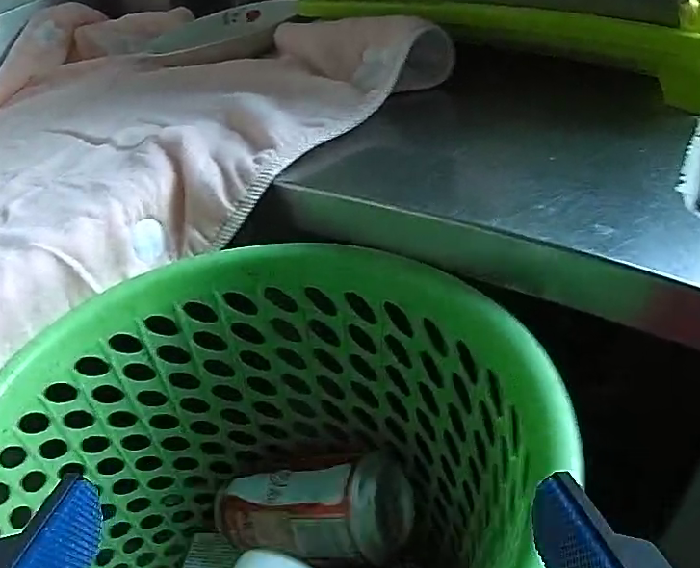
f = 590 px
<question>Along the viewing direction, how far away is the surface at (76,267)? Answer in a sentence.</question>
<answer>Seen from the camera, the surface at (76,267) lies at a depth of 295mm.</answer>
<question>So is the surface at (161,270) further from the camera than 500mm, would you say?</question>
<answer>nope</answer>
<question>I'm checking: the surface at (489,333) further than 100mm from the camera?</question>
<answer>yep</answer>
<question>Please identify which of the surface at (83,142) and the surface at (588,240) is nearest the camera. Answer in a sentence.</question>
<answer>Looking at the surface at (83,142) and the surface at (588,240), the camera sits closer to the surface at (588,240).</answer>
